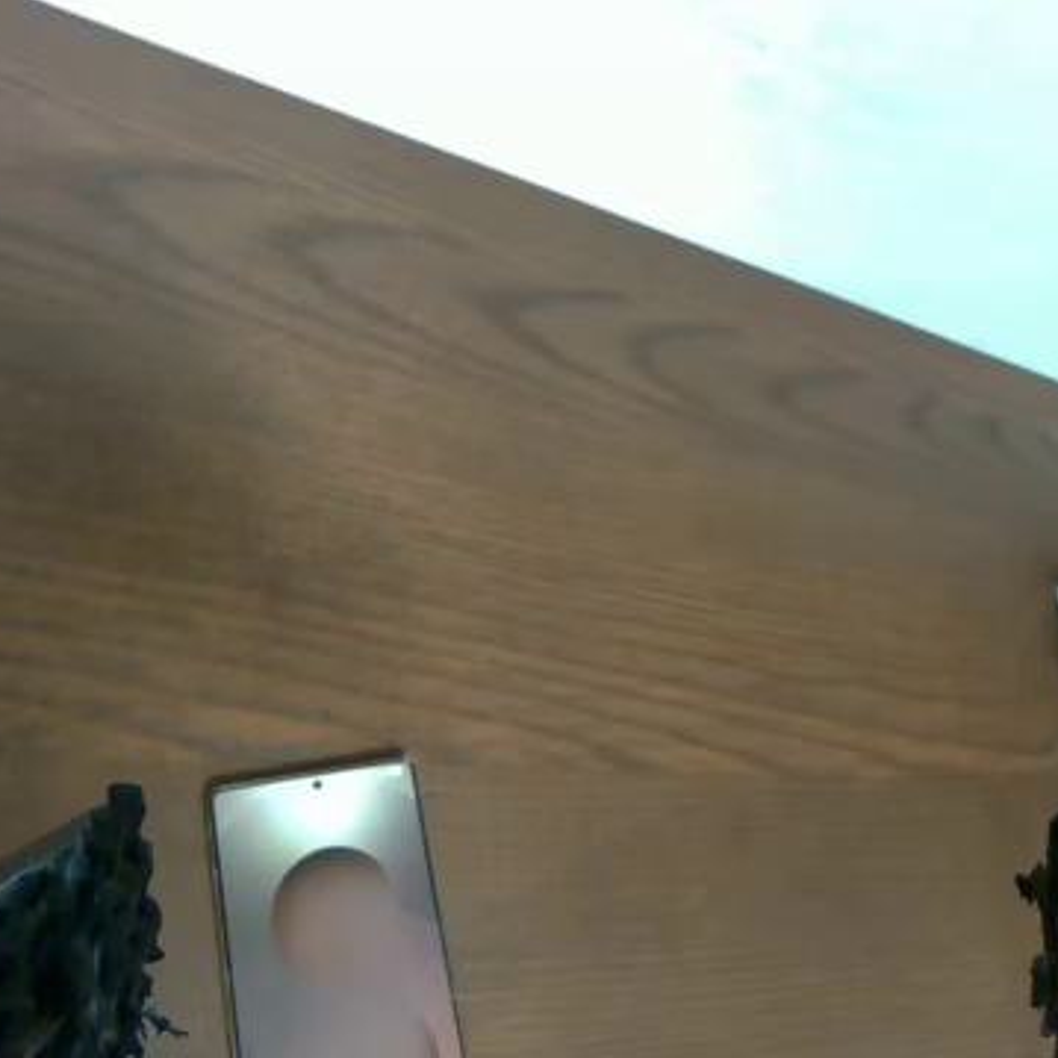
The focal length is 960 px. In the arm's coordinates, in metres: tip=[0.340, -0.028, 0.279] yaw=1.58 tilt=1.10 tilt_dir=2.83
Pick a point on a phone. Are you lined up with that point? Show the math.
Phone: pixel (334, 959)
Going straight down, the gripper lands at: (136, 1026)
Gap right in the image ≈ 0.059 m
Gap up in the image ≈ 0.023 m
Image right, in the arm's axes = (cos(yaw), sin(yaw)) = (cos(1.58), sin(1.58)) = (-0.009, 1.000)
Image up, in the arm's axes = (-sin(yaw), cos(yaw)) = (-1.000, -0.009)
Move = gap right × image right + gap up × image up = 0.059 × (-0.009, 1.000) + 0.023 × (-1.000, -0.009) = (-0.024, 0.059) m
Target = tip + move = (0.340, -0.028) + (-0.024, 0.059) = (0.316, 0.031) m
Distance to move = √((-0.024)² + 0.059²) = 0.064 m
Lined up (within 0.02 m)? 0.064 ≥ 0.02, so no
